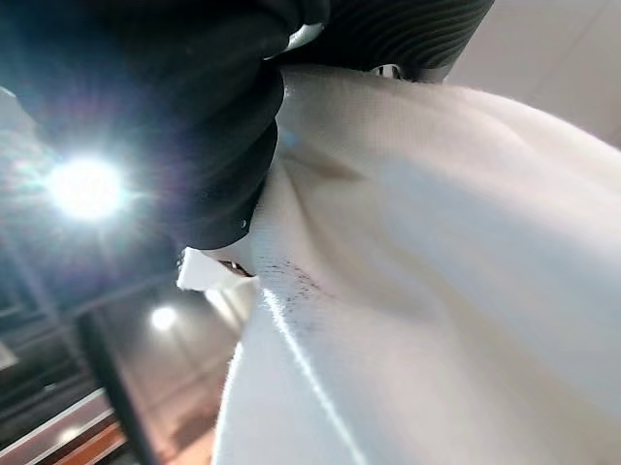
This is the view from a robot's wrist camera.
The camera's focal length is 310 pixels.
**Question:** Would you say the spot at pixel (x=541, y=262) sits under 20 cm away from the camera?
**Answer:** yes

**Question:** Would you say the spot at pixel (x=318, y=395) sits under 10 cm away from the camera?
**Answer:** yes

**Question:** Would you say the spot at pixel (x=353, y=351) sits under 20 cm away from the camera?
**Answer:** yes

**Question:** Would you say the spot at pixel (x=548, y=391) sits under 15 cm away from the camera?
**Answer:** yes

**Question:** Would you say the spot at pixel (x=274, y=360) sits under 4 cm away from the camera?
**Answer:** no

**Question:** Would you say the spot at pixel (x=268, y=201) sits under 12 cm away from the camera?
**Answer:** yes

